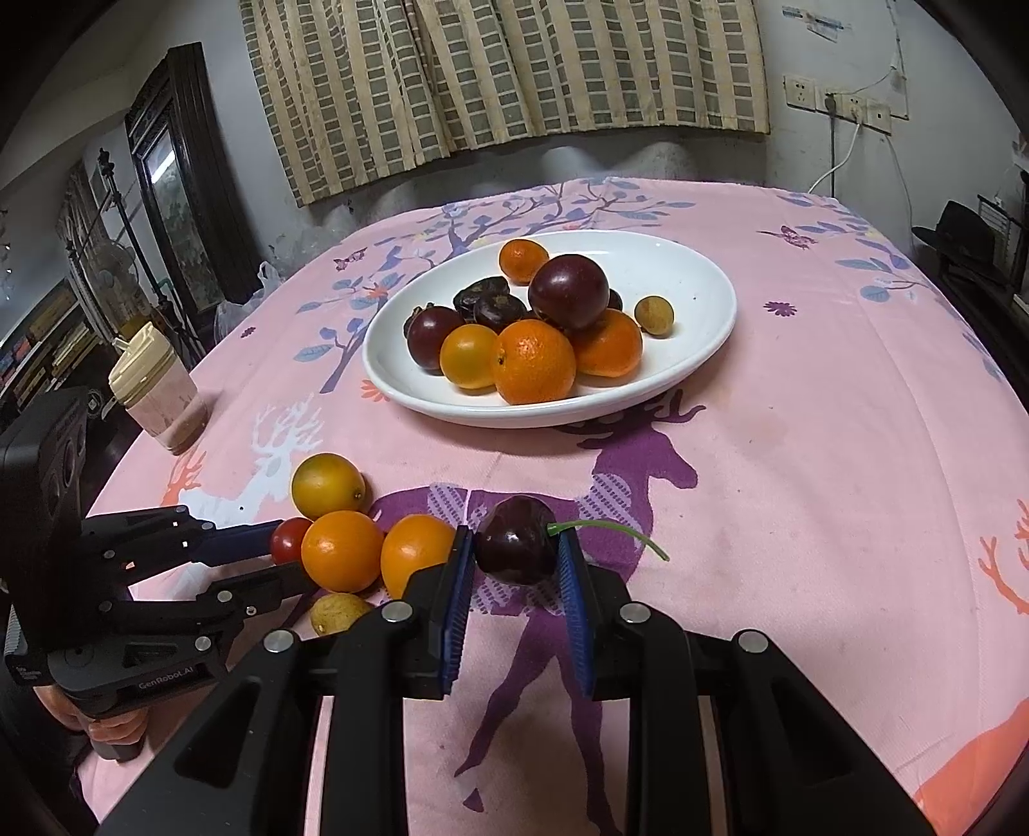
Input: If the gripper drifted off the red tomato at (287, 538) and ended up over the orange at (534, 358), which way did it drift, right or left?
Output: Right.
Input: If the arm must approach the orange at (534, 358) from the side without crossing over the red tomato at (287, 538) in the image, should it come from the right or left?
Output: Right.
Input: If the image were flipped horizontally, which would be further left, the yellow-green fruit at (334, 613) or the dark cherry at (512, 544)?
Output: The dark cherry.
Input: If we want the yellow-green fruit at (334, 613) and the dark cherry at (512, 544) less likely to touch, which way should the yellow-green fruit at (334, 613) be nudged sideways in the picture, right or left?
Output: Left.
